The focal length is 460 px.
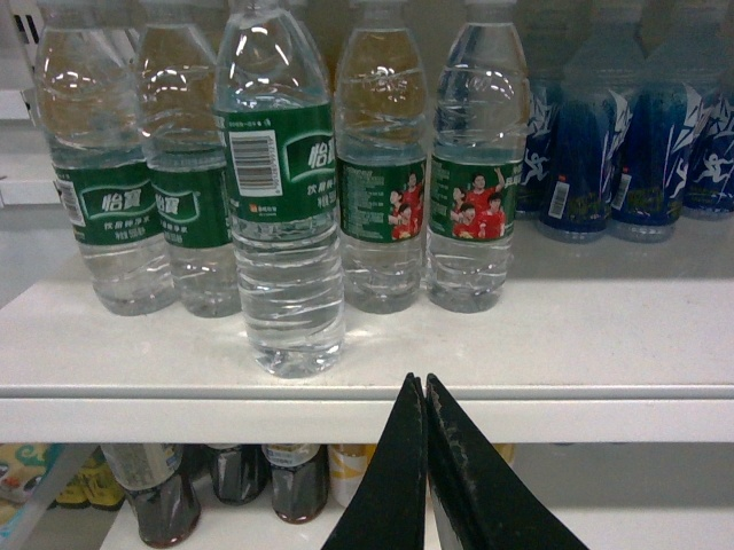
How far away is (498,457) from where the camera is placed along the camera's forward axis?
0.073 m

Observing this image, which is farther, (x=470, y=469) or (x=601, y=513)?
(x=601, y=513)

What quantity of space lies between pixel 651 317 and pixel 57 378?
421 millimetres

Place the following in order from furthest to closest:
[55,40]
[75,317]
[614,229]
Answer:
1. [614,229]
2. [75,317]
3. [55,40]

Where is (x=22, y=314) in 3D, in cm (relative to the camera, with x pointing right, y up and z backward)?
(-27.7, -2.3, -35.5)

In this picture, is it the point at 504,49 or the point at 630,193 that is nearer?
the point at 504,49

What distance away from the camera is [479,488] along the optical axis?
6.7 centimetres

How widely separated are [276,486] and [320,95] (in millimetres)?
415

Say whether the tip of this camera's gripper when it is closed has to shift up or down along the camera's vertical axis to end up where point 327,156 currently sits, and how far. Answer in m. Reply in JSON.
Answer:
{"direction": "up", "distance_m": 0.088}

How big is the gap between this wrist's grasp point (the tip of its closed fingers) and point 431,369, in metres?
0.202

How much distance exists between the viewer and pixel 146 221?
325 mm

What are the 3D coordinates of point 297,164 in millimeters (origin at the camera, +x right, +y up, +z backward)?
(-37, 58, -219)

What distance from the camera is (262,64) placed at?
204 millimetres

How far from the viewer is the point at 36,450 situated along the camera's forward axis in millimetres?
490

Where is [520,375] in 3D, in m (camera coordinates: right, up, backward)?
(0.093, -0.058, -0.293)

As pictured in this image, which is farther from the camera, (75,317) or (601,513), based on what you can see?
(601,513)

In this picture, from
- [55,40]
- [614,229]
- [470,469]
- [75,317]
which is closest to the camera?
[470,469]

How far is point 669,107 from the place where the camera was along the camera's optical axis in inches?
15.95

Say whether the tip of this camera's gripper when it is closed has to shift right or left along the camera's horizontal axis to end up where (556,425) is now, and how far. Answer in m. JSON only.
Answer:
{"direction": "right", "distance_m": 0.105}

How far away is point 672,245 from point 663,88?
155mm

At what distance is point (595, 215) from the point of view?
17.75 inches

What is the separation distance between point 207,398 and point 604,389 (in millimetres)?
249

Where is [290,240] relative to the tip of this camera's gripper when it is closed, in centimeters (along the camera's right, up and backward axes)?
(-5.3, 4.7, -13.7)

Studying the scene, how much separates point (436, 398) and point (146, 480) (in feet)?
1.483

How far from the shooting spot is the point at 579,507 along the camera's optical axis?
53.9 centimetres

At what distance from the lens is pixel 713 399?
0.285 m

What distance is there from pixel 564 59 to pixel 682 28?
97mm
